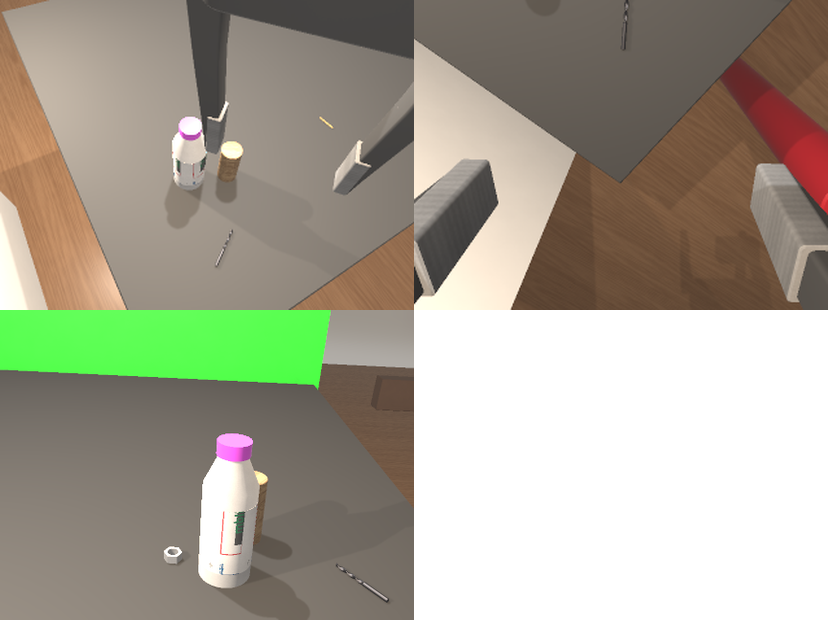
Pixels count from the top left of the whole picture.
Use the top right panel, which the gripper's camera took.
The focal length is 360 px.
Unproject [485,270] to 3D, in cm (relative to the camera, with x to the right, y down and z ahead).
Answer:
(-21.0, 18.1, 58.5)

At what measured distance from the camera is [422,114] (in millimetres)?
758

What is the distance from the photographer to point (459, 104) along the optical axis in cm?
86.1

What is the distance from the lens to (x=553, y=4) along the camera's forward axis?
0.360m

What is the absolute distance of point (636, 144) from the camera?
0.421m

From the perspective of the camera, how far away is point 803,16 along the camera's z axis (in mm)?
1047

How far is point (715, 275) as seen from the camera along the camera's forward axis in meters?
1.537

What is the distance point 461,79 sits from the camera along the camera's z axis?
0.944 m

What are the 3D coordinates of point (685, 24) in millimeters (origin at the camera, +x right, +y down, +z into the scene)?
(68, -134, 356)

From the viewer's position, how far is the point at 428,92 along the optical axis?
82.3cm

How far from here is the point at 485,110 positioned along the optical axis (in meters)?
0.909
